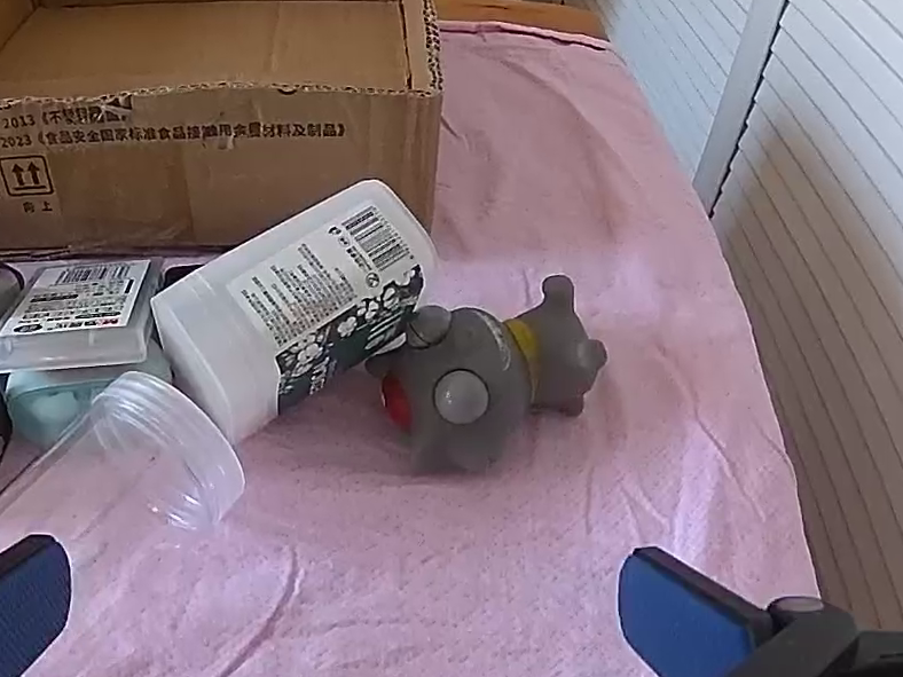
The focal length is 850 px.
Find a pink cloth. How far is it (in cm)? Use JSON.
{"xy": [378, 623], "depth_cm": 24.5}
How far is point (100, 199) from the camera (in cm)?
32.8
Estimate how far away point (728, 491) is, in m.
0.269
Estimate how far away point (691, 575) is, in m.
0.112
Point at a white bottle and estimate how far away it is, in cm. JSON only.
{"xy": [258, 328], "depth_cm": 24.1}
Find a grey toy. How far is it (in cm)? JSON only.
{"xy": [468, 375], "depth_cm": 26.6}
